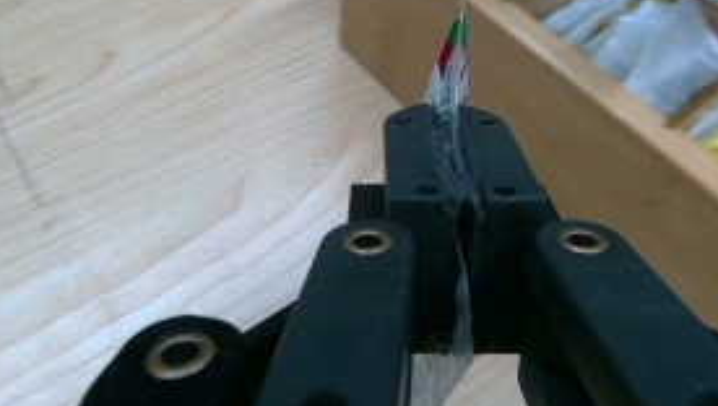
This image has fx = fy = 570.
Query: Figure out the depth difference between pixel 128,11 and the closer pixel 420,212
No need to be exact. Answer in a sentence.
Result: Pixel 128,11 is farther by 8 inches.
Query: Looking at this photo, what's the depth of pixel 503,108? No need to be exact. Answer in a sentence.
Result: Its depth is about 8 inches.
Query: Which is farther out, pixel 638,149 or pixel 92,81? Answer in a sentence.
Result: It would be pixel 92,81.
